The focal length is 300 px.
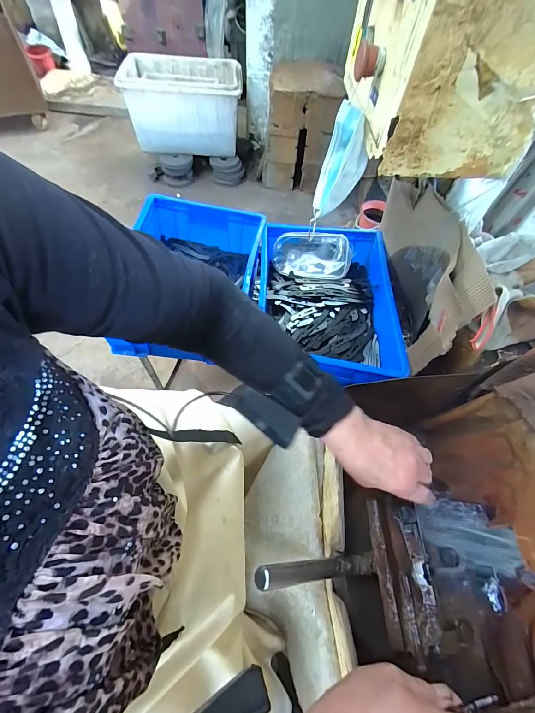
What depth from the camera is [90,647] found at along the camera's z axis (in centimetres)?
16.2

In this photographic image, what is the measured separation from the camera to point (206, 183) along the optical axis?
2011 mm

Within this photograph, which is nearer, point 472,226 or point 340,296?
point 472,226

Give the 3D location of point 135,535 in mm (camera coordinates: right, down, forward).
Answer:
(-84, 115, 192)

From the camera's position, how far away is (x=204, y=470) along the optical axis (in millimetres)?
452

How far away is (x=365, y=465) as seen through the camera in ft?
1.06

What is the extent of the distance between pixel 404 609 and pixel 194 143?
2.24 metres

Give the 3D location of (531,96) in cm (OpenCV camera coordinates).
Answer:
(30.0, -29.5, 33.9)

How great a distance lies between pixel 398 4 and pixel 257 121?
195.1 cm

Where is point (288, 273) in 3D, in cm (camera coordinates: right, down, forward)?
(5.6, -21.6, 78.6)

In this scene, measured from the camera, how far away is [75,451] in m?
0.18

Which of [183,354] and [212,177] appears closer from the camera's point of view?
[183,354]

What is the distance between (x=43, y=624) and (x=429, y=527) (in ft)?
1.66

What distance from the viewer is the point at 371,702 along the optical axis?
246 millimetres

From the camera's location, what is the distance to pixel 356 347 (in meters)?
0.67

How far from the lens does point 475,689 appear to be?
1.322 ft

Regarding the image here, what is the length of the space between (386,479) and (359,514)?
0.561ft

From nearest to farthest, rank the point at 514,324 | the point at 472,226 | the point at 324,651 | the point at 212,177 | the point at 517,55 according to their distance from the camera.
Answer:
the point at 517,55 → the point at 324,651 → the point at 514,324 → the point at 472,226 → the point at 212,177

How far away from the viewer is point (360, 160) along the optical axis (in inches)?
18.23

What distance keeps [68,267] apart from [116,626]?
0.21 m

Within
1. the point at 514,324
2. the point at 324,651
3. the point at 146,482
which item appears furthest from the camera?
the point at 514,324

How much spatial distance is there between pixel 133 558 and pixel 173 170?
2244 mm

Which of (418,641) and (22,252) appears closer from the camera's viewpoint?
(22,252)
